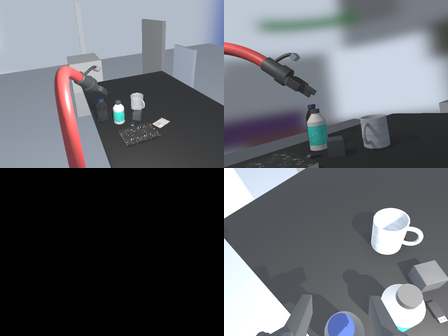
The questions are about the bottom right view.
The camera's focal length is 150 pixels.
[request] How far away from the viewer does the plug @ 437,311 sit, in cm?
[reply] About 27.6 cm from the camera.
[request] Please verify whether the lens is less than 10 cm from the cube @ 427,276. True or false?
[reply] false
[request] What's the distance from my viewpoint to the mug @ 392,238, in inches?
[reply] 12.6 in.
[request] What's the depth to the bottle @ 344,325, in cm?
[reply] Roughly 16.3 cm from the viewpoint.
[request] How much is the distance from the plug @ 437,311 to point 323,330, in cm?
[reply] roughly 22.1 cm
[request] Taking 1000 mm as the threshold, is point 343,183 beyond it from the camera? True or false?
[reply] false
